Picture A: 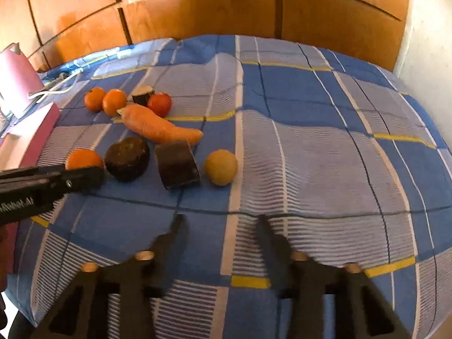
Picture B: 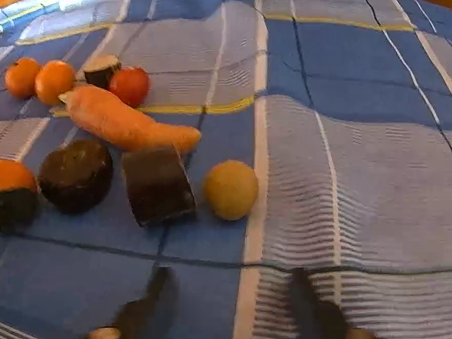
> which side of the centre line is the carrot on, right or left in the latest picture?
left
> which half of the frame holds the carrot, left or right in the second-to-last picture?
left
